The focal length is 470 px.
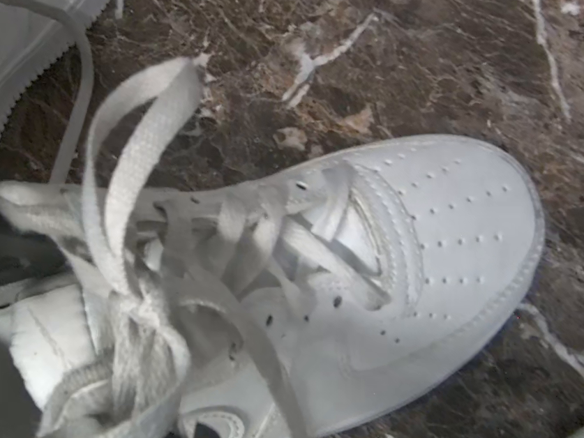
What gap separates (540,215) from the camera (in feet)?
0.703

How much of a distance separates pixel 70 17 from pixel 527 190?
22.6cm

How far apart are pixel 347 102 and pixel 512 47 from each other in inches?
3.55

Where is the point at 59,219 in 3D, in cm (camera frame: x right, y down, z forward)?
(-6.0, 0.0, 11.1)

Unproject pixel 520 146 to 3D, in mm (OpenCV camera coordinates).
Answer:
(107, -34, 261)

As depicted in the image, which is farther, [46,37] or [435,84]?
[435,84]

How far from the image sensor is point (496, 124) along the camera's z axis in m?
0.263

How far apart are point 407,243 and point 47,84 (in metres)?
0.203

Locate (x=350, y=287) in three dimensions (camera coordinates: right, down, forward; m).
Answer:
(0.019, 0.022, 0.183)

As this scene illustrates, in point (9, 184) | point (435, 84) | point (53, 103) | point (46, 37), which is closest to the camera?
point (9, 184)

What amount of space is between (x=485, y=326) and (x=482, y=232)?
1.35 inches

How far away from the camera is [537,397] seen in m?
0.233

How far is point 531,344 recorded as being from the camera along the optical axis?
238mm

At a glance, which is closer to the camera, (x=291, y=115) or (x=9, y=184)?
(x=9, y=184)

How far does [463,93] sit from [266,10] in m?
0.111

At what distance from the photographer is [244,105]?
0.823 ft

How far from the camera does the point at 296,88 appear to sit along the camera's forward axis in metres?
0.257

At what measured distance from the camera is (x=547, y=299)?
0.244m

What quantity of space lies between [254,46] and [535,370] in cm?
19.4

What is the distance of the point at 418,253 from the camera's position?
19.3cm

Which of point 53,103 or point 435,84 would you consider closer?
point 53,103

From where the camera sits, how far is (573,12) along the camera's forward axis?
284 mm

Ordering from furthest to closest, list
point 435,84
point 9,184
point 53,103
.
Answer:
point 435,84
point 53,103
point 9,184
